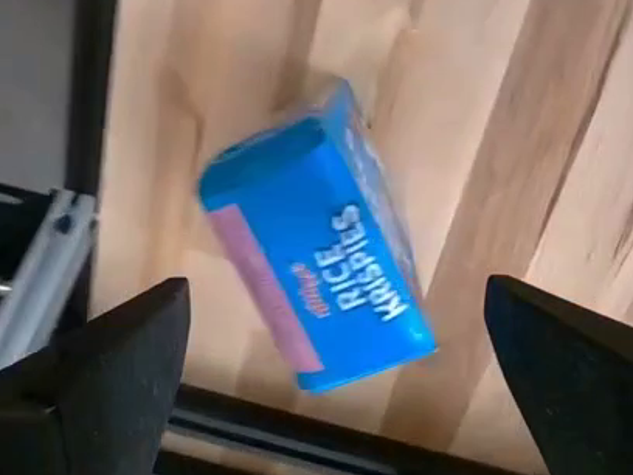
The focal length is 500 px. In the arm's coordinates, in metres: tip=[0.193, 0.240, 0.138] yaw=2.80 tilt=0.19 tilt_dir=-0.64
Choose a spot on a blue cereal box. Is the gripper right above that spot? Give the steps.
Blue cereal box: at (317, 256)
Spot straight below the gripper: (351, 258)
Gap right in the image ≈ -0.009 m
Gap up in the image ≈ 0.000 m
Image right, in the arm's axes = (cos(yaw), sin(yaw)) = (cos(2.80), sin(2.80)) = (-0.942, 0.335)
Image up, in the arm's axes = (-sin(yaw), cos(yaw)) = (-0.335, -0.942)
Move = gap right · image right + gap up · image up = -0.009 · (-0.942, 0.335) + 0.000 · (-0.335, -0.942) = (0.008, -0.003) m
Target = tip + move = (0.193, 0.240) + (0.008, -0.003) = (0.201, 0.237) m
Length of the move = √(0.008² + (-0.003)²) = 0.009 m
Lined up (within 0.02 m)? 0.009 < 0.02, so yes
